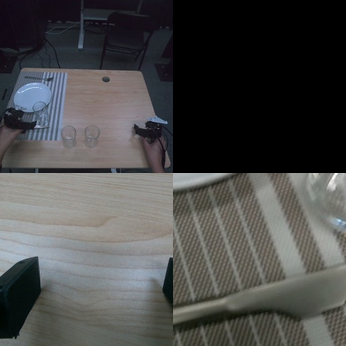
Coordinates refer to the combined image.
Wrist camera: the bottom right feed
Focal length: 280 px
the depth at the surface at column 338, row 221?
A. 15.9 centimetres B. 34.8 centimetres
A.
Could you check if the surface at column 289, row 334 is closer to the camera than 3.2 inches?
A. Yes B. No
B.
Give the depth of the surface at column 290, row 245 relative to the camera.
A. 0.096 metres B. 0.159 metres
B.
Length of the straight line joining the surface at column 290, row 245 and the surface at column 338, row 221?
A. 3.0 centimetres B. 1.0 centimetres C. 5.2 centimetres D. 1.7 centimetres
A.
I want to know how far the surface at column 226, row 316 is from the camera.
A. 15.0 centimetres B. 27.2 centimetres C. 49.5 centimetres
A.
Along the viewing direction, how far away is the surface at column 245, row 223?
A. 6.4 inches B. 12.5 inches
A.
